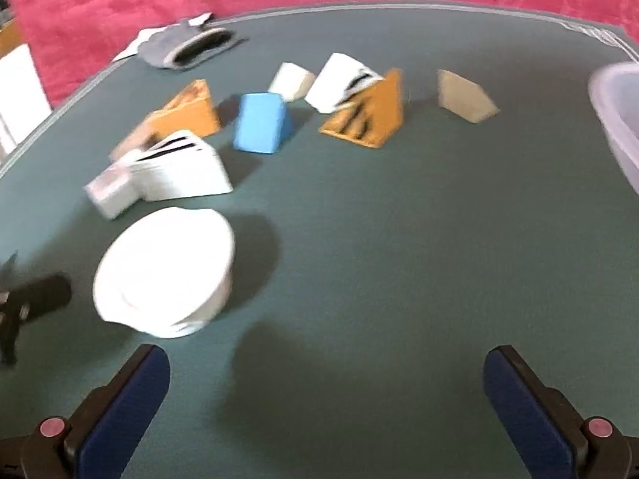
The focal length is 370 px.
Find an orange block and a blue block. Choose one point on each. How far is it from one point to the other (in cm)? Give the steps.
Orange block: at (372, 116), depth ≈ 19.3 cm
Blue block: at (264, 124), depth ≈ 22.0 cm
Offset across the image ≈ 6.3 cm
Depth offset = 22.0 - 19.3 = 2.7 cm
Total distance = √(offset across the image² + depth offset²) = √(6.3² + 2.7²) = 6.9 cm
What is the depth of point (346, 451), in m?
0.11
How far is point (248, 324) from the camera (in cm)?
14.5
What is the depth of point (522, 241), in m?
0.15
